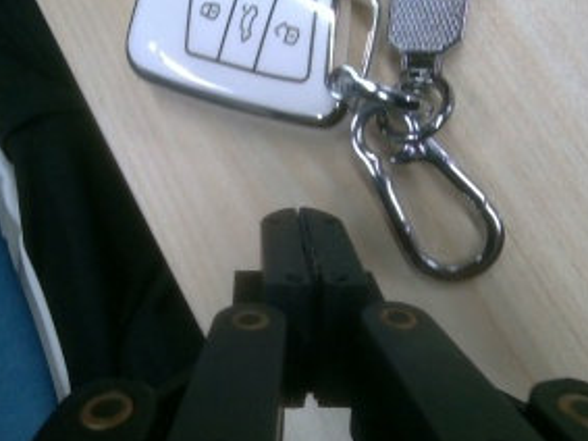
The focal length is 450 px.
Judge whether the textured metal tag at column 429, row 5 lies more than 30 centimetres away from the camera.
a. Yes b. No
b.
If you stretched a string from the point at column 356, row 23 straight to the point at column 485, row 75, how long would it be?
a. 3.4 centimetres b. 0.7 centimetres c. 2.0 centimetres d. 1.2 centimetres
a.
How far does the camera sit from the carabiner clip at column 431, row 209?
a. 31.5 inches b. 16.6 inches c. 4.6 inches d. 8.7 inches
c.
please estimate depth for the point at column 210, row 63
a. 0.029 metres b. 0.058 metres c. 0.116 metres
c.
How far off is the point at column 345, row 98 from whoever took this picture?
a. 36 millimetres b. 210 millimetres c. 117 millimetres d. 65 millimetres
c.
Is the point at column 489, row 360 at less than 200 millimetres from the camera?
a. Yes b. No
a.
